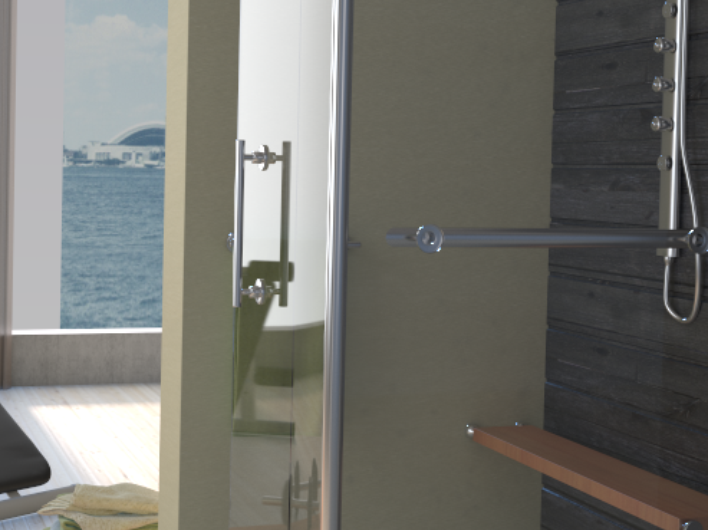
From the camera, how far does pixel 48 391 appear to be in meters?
6.21

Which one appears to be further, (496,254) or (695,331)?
(695,331)

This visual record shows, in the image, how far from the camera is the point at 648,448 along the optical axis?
7.10ft

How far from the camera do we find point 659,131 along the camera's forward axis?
6.97 feet

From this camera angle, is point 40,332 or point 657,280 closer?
point 657,280

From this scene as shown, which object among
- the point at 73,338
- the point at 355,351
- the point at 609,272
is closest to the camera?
the point at 355,351

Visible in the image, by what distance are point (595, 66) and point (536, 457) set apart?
2.09 ft

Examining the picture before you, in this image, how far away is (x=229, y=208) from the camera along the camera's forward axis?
2.75m

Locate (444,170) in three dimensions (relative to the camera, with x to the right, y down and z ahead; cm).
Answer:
(14, -15, 199)

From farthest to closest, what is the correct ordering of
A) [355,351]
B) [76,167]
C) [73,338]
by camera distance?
[76,167] > [73,338] > [355,351]

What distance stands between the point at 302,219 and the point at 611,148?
51cm

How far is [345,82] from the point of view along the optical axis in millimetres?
1921

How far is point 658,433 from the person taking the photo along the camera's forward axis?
2.17m

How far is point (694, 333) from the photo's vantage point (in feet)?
7.15

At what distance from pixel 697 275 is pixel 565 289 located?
25 centimetres

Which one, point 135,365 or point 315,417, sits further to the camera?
point 135,365

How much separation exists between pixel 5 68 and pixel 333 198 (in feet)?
15.0

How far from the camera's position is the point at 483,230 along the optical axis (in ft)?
6.64

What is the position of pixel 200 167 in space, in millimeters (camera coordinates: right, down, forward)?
(-331, -210, 2718)

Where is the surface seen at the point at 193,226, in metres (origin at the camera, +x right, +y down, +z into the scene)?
(-0.35, -0.08, 2.72)

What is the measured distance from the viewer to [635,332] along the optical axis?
2.14 metres

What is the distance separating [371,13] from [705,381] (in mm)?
848

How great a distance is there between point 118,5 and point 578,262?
35561mm
